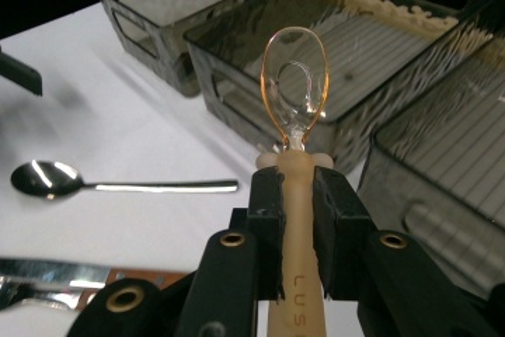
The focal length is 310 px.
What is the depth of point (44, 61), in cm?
38.4
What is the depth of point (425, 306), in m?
0.05
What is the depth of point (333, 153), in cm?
19.4
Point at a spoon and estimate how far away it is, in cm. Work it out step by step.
Pixel: (46, 179)
Endpoints: (11, 177), (207, 192)
Size in the image = √((207 - 11)² + (192 - 177)²) = 197 px
Physical size ≈ 15.8 cm
Distance = focal length × physical size / size in the image = 310 × 15.8 / 197 = 24.9 cm
